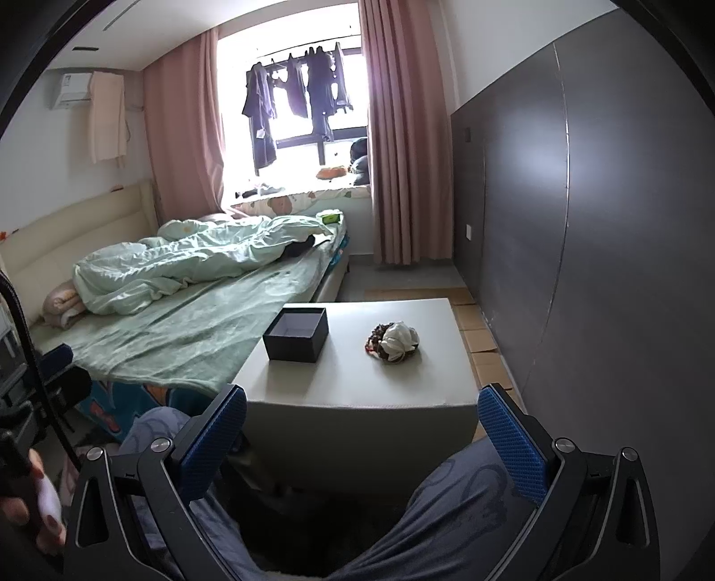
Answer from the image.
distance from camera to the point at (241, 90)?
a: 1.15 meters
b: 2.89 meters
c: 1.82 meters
c
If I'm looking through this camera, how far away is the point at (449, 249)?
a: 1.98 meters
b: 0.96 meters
a
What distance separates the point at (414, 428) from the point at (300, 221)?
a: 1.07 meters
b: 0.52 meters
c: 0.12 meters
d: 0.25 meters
a
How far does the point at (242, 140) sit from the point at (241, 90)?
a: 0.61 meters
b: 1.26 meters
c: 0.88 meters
a
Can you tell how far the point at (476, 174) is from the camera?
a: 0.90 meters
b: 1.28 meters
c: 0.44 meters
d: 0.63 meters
b
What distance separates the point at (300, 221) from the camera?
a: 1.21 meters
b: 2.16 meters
a
